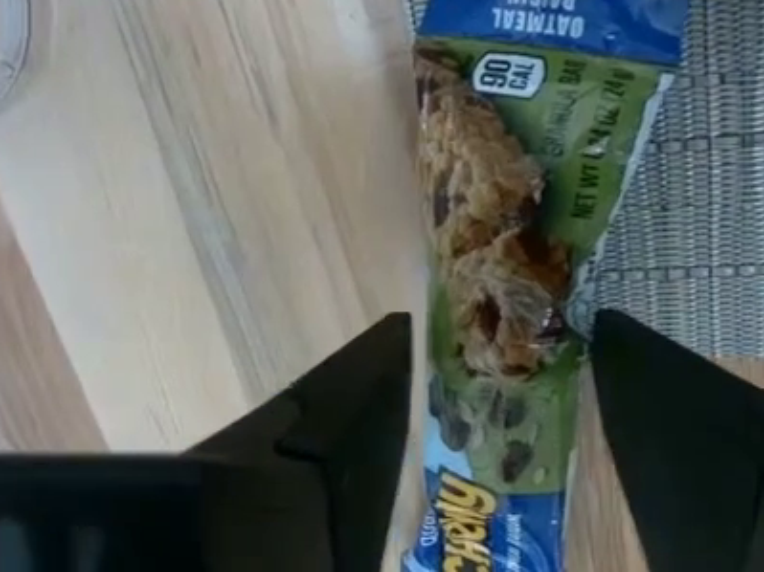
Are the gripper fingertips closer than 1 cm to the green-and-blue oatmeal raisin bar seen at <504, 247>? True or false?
false
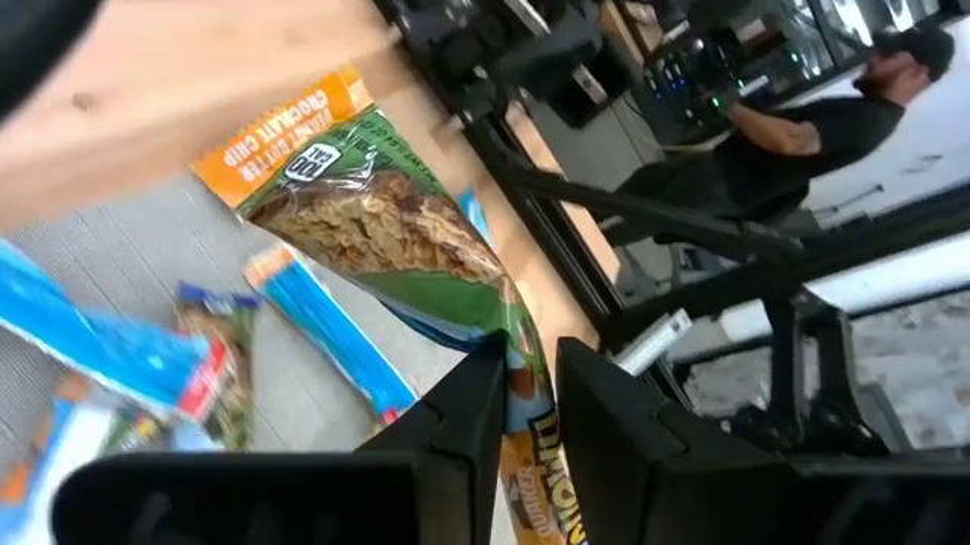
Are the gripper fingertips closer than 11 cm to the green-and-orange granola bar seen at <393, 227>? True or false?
true
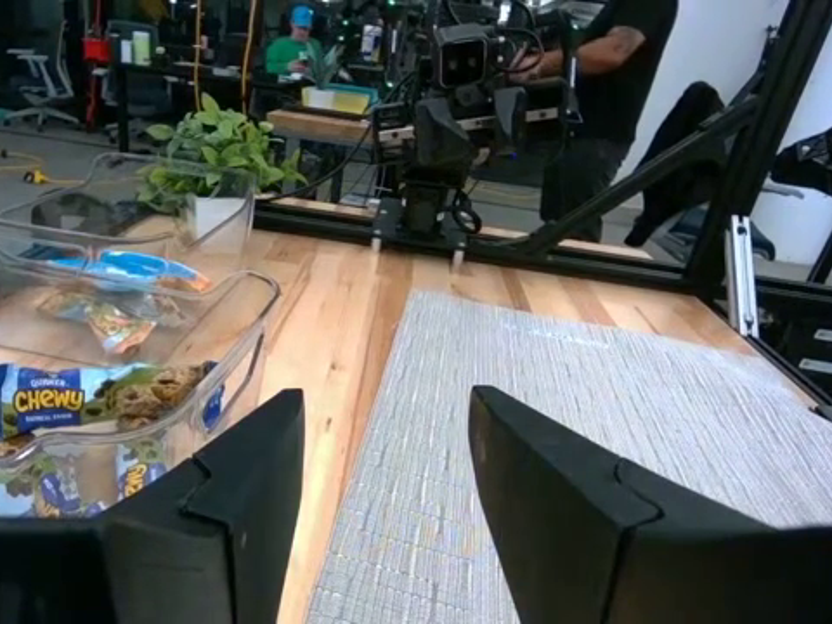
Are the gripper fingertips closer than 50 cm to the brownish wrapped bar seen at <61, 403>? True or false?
true
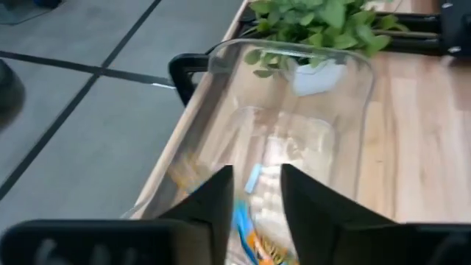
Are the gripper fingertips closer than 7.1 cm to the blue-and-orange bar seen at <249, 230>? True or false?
false
